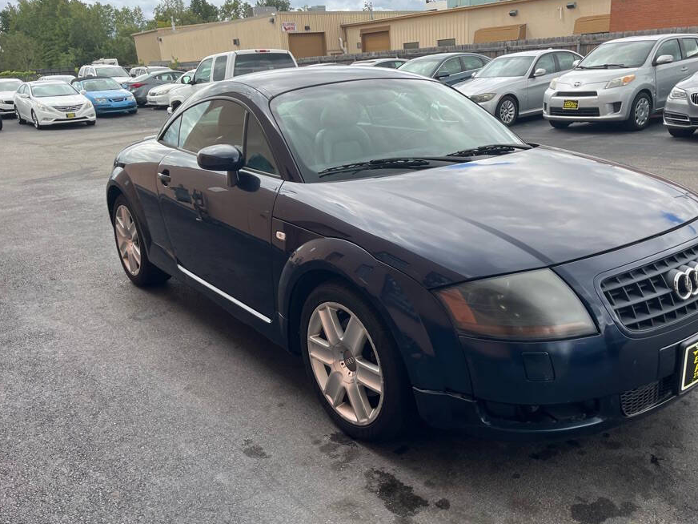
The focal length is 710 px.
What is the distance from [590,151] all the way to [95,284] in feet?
26.7

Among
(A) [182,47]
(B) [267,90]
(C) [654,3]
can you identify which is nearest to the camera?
(B) [267,90]

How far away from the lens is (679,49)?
44.5 ft

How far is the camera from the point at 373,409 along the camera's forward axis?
305 centimetres

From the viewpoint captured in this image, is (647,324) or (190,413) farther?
(190,413)

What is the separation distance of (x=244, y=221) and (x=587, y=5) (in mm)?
30732

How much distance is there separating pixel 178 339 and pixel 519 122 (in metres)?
12.6

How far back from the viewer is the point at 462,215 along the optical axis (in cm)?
287

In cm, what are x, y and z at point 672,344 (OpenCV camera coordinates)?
(118, 30, 258)

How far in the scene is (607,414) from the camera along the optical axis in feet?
8.39

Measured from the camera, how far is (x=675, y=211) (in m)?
3.00

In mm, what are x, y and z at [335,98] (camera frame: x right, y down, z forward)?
(-72, -902, 3946)

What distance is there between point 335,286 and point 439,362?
0.62 m

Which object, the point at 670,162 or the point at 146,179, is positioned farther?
the point at 670,162

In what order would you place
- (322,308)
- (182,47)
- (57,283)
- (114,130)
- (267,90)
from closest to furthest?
(322,308) < (267,90) < (57,283) < (114,130) < (182,47)

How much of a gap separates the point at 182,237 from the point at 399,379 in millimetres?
2108

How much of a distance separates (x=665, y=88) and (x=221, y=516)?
13033mm

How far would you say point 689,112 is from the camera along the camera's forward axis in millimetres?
10810

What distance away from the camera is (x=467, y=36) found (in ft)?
114

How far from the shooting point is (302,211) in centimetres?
324

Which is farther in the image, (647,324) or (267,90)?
(267,90)

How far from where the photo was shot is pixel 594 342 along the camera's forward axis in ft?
8.01

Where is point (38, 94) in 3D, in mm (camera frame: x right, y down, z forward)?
(-9322, -5014, 21693)
